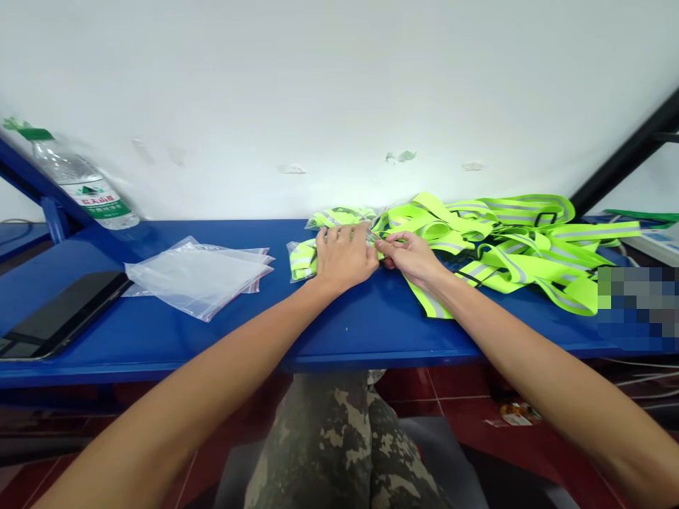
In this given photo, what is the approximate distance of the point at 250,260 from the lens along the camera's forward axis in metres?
0.379

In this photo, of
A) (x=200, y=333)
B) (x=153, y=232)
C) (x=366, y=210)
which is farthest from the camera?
(x=153, y=232)

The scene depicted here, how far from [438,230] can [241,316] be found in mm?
393

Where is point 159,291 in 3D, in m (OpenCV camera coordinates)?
(-0.245, 0.067, 0.309)

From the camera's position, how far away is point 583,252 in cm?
37.3

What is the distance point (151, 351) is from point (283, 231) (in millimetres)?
363

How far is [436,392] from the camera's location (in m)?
0.847

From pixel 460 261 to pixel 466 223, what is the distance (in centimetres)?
12.3

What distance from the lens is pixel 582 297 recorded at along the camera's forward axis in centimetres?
28.8

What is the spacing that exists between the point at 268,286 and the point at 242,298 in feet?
0.135

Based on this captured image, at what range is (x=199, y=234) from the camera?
0.558m

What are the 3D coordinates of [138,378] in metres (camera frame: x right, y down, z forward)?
(-0.264, 0.216, 0.297)

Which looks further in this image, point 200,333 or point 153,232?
point 153,232

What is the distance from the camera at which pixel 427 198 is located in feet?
1.553

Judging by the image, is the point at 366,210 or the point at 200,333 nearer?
the point at 200,333

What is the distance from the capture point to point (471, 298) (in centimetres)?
25.4

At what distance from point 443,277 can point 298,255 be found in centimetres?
21.7

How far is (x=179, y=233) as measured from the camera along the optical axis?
22.73 inches

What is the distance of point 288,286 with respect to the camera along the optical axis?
0.352 m

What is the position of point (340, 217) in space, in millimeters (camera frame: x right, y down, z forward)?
(2, -99, 455)

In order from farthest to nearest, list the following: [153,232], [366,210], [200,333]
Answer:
[153,232] > [366,210] > [200,333]

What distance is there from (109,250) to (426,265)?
29.66 inches
